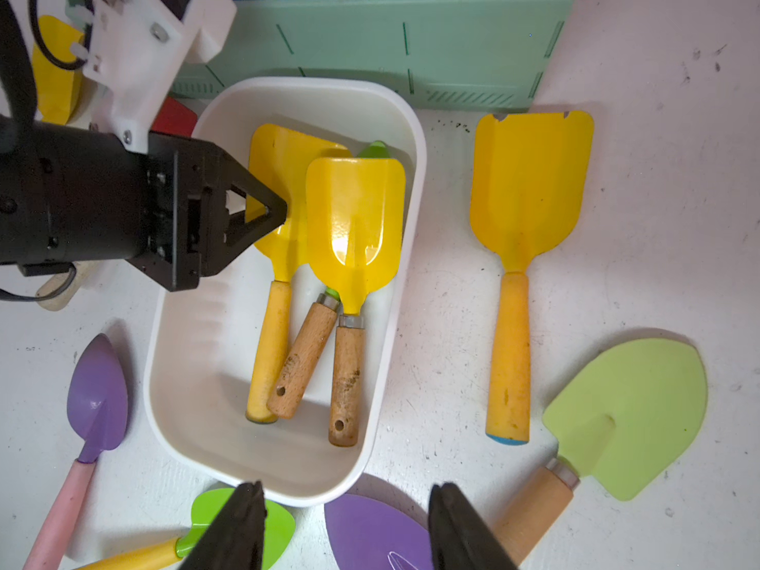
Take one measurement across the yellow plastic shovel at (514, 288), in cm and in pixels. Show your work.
Real span ≈ 20.6 cm
Endpoints: (496, 439), (537, 113)
Apparent span = √((537 - 496)² + (439 - 113)²) = 329 px
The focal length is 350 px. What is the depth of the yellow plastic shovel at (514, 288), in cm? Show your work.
Depth = focal length × real span / apparent span = 350 × 20.6 / 329 = 21.9 cm
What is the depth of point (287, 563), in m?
0.27
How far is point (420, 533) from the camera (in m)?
0.25
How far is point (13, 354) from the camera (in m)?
0.35
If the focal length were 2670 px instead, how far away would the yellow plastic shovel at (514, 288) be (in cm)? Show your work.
Depth = focal length × real span / apparent span = 2670 × 20.6 / 329 = 167.2 cm
